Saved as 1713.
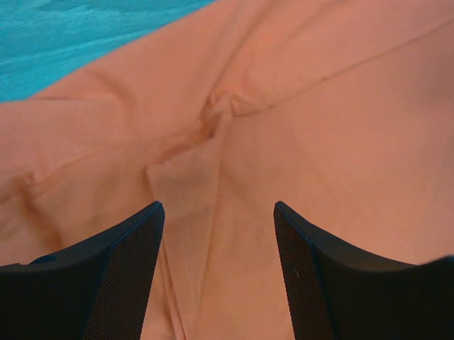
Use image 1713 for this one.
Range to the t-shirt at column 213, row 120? 8.5 in.
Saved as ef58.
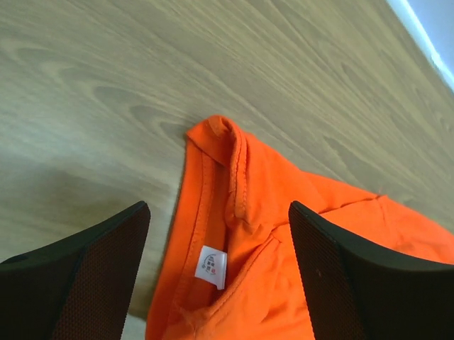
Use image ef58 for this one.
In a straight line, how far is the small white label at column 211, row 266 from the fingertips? 3.5 in.
